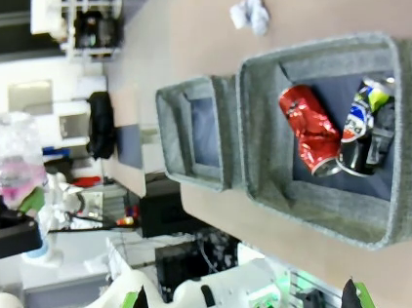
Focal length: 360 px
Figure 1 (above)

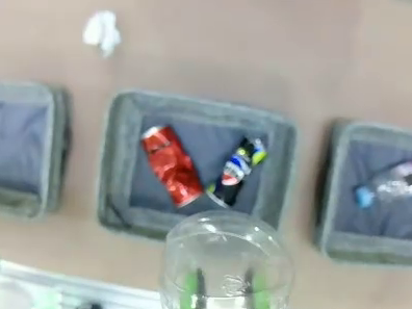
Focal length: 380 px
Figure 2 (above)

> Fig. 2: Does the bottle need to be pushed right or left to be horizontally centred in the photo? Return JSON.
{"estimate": "left"}
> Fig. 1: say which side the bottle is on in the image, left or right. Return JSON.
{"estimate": "left"}
